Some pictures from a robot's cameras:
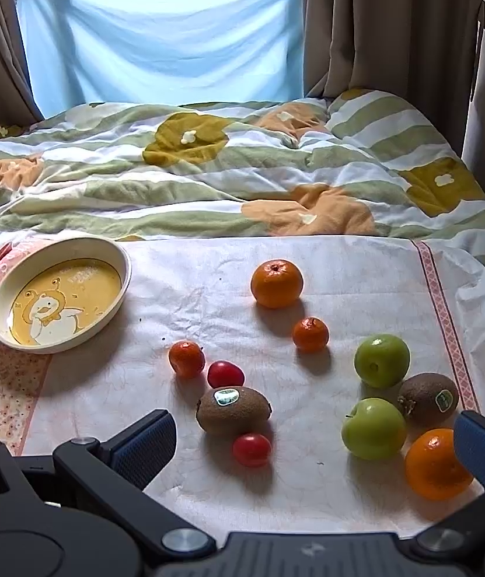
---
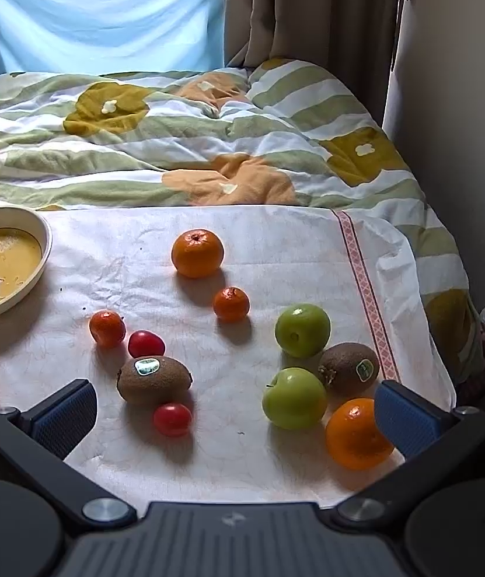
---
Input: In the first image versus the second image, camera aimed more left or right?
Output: Left.
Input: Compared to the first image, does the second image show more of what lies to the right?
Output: Yes.
